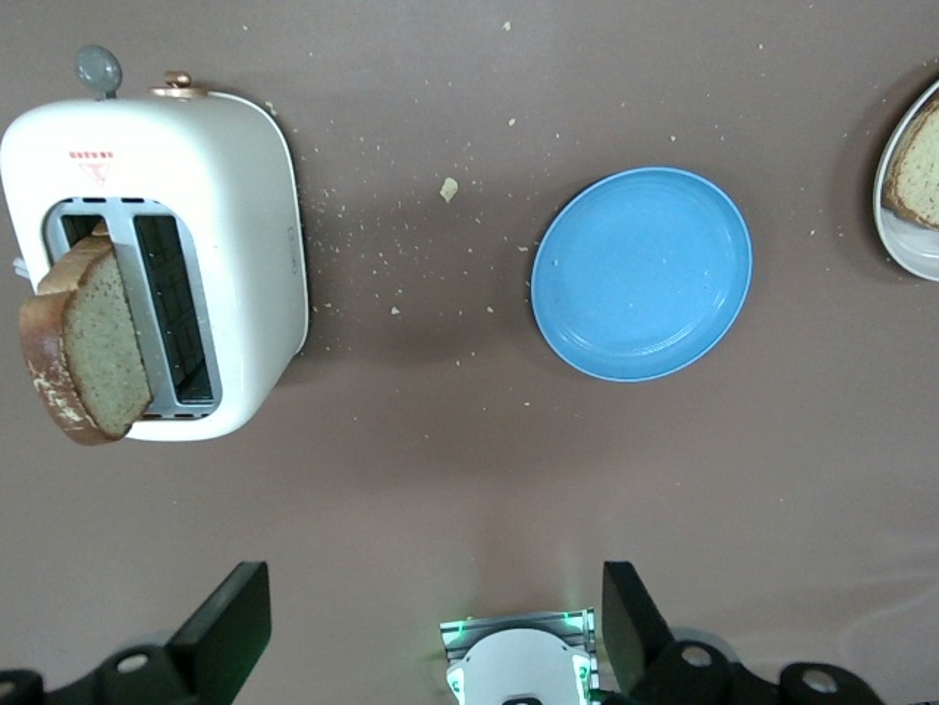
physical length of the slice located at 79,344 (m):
0.104
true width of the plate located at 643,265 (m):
0.199
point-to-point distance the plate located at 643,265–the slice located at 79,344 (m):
0.431
